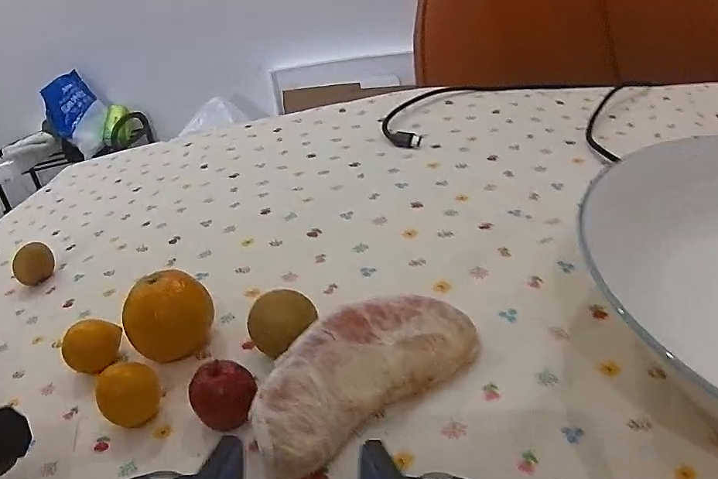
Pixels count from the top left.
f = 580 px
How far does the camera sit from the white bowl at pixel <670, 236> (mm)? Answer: 204 mm
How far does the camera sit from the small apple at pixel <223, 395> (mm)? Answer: 195 mm
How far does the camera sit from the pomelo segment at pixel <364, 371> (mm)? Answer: 191 mm
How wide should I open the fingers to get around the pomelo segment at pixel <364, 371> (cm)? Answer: 4.0 cm
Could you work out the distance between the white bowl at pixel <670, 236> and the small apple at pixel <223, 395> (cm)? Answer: 19.1 cm
